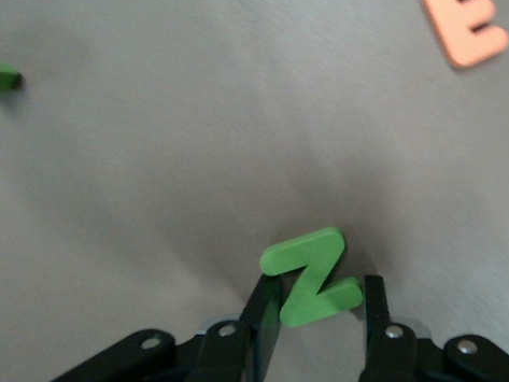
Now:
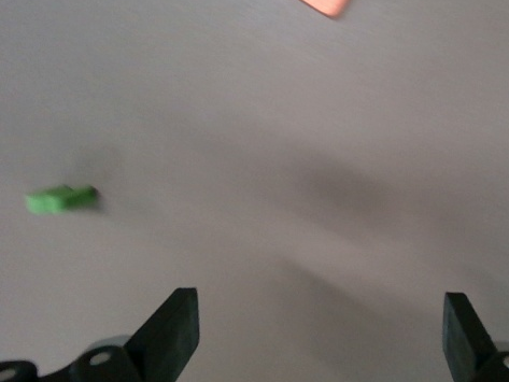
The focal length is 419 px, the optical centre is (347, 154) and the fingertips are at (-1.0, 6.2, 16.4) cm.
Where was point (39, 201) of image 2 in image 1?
out of view
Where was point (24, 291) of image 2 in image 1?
out of view
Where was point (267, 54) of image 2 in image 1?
[355, 61]
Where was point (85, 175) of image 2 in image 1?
[19, 55]
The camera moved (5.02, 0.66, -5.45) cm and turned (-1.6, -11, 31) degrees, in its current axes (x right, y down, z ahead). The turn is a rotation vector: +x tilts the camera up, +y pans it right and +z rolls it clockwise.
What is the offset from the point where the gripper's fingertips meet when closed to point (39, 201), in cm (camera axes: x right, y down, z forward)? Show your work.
Same point in image 1: out of view, so can't triangulate
Estimated depth ~ 20.4 cm
Right of the camera ~ -15.2 cm
Down from the camera ~ 2.4 cm
Offset = (right, down, depth) - fingertips = (-15.2, 2.4, 20.4) - (-1.0, 6.2, 16.4) = (-14.2, -3.8, 4.0) cm
Between the fingers? no
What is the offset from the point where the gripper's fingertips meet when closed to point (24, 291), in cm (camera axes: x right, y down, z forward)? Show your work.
Same point in image 1: out of view, so can't triangulate
Estimated depth ~ 24.1 cm
Right of the camera ~ -18.9 cm
Down from the camera ~ 8.0 cm
Offset = (right, down, depth) - fingertips = (-18.9, 8.0, 24.1) - (-1.0, 6.2, 16.4) = (-17.9, 1.8, 7.7) cm
Between the fingers? no
